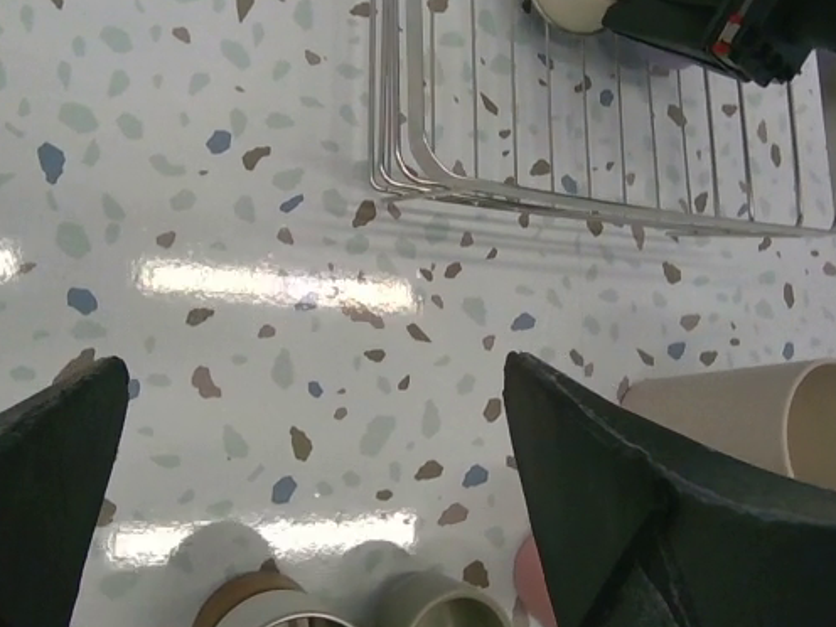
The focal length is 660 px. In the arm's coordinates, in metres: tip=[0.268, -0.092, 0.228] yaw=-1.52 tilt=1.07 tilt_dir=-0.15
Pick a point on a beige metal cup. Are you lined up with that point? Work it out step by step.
Beige metal cup: pixel (801, 420)
Going straight down, the gripper lands at: (185, 376)
Error right in the image ≈ 0.349 m
Error up in the image ≈ -0.025 m
Image right, in the arm's axes = (cos(yaw), sin(yaw)) = (cos(-1.52), sin(-1.52)) = (0.051, -0.999)
Image up, in the arm's axes = (-sin(yaw), cos(yaw)) = (0.999, 0.051)
Move = error right × image right + error up × image up = 0.349 × (0.051, -0.999) + (-0.025) × (0.999, 0.051) = (-0.007, -0.350) m
New position = tip + move = (0.268, -0.092) + (-0.007, -0.350) = (0.261, -0.442) m
Distance to move = √((-0.007)² + (-0.350)²) = 0.350 m
Lined up (within 0.02 m)? 0.350 ≥ 0.02, so no
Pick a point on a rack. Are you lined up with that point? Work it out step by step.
Rack: pixel (501, 112)
Going straight down, the gripper lands at: (185, 376)
Error right in the image ≈ 0.201 m
Error up in the image ≈ 0.180 m
Image right, in the arm's axes = (cos(yaw), sin(yaw)) = (cos(-1.52), sin(-1.52)) = (0.051, -0.999)
Image up, in the arm's axes = (-sin(yaw), cos(yaw)) = (0.999, 0.051)
Move = error right × image right + error up × image up = 0.201 × (0.051, -0.999) + 0.180 × (0.999, 0.051) = (0.190, -0.192) m
New position = tip + move = (0.268, -0.092) + (0.190, -0.192) = (0.458, -0.284) m
Distance to move = √(0.190² + (-0.192)²) = 0.270 m
Lined up (within 0.02 m)? 0.270 ≥ 0.02, so no
